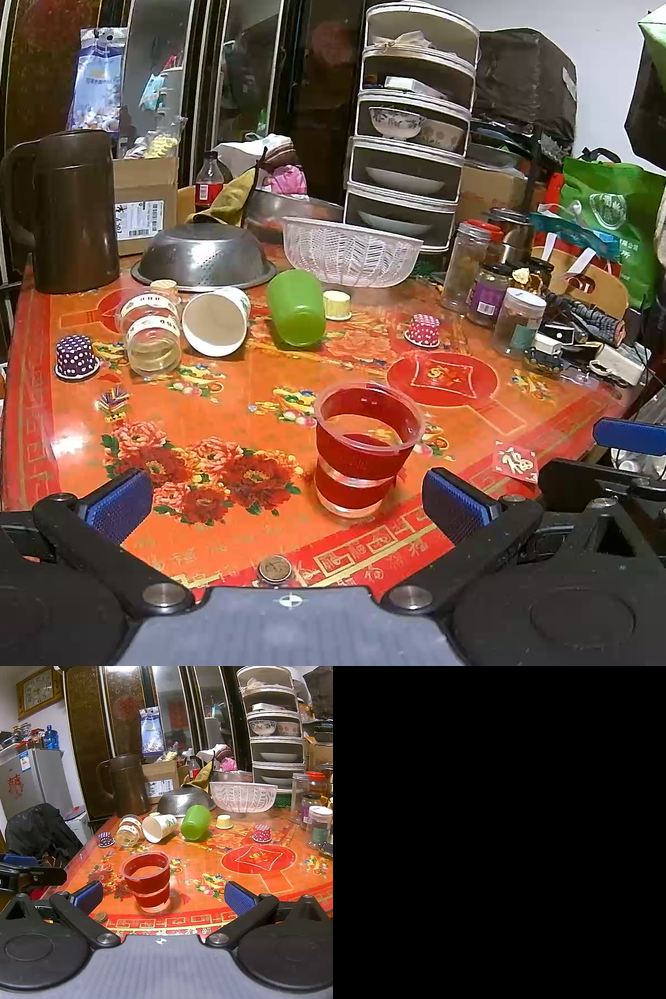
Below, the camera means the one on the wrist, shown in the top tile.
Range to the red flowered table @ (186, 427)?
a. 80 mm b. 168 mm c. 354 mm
c

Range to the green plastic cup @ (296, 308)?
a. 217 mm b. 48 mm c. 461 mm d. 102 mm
c

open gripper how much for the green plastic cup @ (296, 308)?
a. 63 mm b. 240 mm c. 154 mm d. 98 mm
a

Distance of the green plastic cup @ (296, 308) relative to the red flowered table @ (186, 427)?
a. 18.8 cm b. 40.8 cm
a

